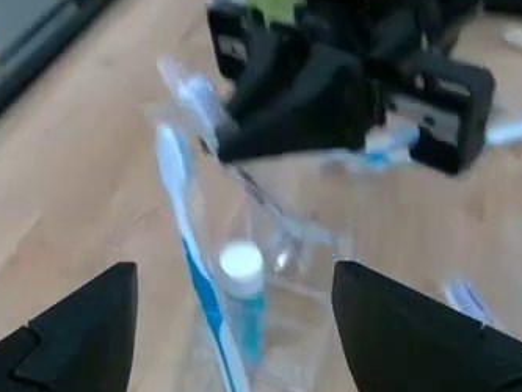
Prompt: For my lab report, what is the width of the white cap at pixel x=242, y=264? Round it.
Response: 0.02 meters

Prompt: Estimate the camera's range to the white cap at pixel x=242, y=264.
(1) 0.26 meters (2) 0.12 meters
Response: 1

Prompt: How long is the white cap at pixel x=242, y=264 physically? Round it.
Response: 0.03 meters

